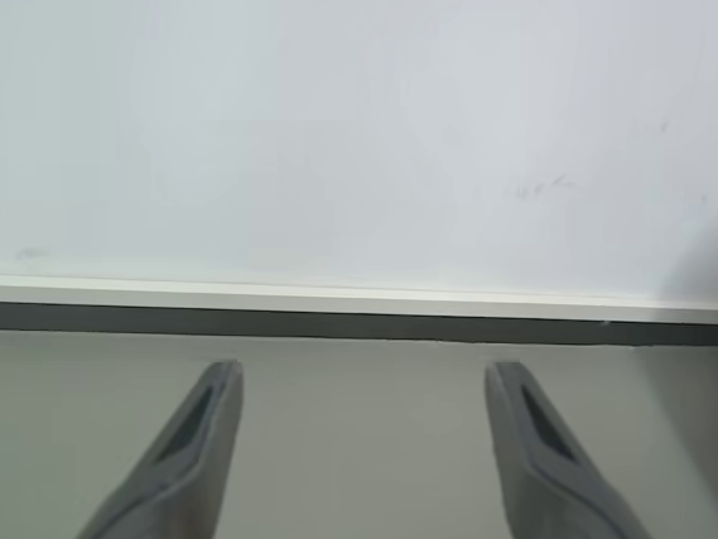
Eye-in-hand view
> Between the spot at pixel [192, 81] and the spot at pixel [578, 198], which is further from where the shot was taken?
The spot at pixel [578, 198] is the farther one.
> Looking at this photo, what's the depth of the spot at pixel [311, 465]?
I'd say 569 millimetres.
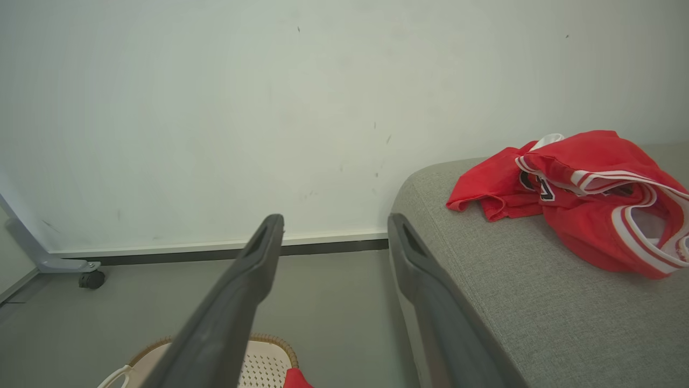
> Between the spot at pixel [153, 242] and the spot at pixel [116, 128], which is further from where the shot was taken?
The spot at pixel [153, 242] is the farther one.
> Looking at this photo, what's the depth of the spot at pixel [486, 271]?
I'd say 285 millimetres.
